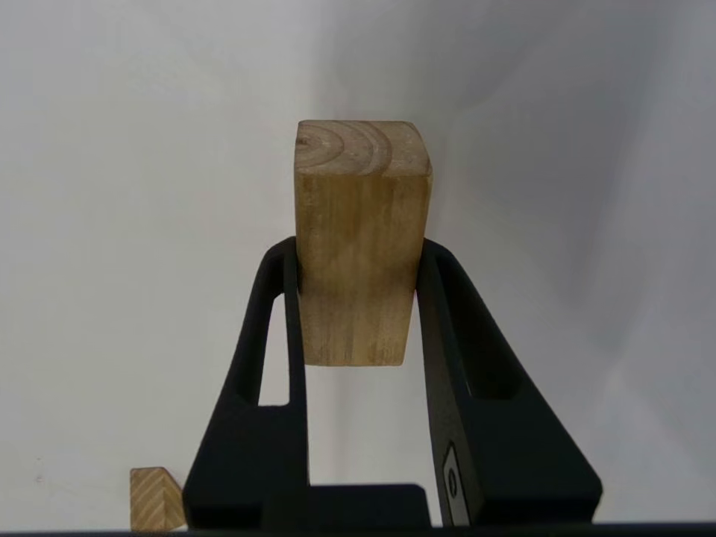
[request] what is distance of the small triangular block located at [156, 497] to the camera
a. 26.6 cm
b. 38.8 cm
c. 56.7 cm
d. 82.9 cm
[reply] a
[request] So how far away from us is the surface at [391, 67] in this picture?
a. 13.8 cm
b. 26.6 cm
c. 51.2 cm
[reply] a
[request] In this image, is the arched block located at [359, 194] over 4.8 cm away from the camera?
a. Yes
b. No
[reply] a
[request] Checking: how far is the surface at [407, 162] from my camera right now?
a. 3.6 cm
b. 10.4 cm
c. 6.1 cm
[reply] b
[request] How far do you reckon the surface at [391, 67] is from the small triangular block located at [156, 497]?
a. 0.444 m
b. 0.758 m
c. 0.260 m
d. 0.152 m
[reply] c
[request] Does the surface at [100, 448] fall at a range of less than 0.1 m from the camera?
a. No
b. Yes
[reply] a
